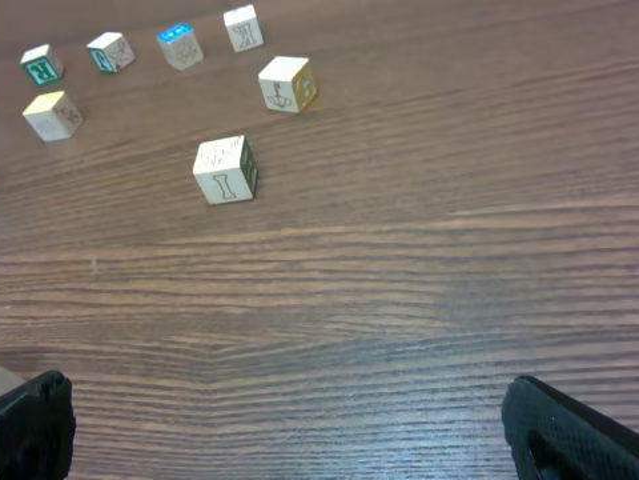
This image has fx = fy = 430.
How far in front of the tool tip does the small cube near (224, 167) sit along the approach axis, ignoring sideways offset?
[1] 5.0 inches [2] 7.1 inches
2
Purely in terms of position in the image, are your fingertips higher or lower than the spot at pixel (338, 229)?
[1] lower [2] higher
1
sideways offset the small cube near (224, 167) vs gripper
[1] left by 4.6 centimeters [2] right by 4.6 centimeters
1
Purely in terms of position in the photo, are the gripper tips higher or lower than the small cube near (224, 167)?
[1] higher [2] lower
2
